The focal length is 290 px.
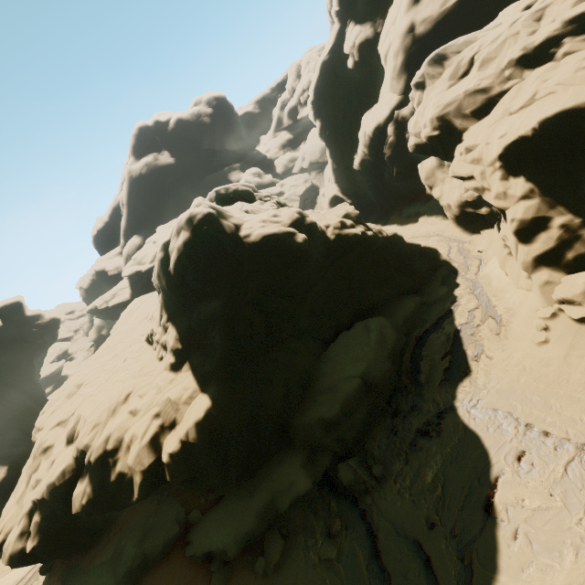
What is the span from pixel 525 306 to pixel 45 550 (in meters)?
23.4

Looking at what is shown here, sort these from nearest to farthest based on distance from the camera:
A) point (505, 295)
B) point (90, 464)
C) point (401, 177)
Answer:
point (90, 464) < point (505, 295) < point (401, 177)

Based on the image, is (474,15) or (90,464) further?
(474,15)

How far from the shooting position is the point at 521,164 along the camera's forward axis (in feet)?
39.8

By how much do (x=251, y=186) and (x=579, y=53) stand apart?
16.9 meters

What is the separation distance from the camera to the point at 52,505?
43.2 ft

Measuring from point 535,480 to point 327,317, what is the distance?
11.0 metres

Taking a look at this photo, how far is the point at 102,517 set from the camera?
13695 millimetres

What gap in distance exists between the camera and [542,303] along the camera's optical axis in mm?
11266

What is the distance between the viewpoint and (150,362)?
14352 mm

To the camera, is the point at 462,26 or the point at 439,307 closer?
the point at 439,307

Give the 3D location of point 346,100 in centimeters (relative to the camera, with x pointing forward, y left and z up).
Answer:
(3544, -659, 2331)

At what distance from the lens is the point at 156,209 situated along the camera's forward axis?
78.6m

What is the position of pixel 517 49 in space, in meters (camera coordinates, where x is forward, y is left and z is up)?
(13.05, -10.06, 10.83)

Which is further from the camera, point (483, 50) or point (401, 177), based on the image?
point (401, 177)

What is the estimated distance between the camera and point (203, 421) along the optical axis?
1023cm

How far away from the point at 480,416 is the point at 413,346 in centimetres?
469

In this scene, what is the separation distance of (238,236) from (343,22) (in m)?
36.6

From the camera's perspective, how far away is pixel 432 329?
14992 millimetres

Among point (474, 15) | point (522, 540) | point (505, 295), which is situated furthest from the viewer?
point (474, 15)

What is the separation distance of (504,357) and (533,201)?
20.7ft

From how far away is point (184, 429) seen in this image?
10422 millimetres

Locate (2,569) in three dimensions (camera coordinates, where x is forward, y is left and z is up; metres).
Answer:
(21.67, 21.50, -20.55)
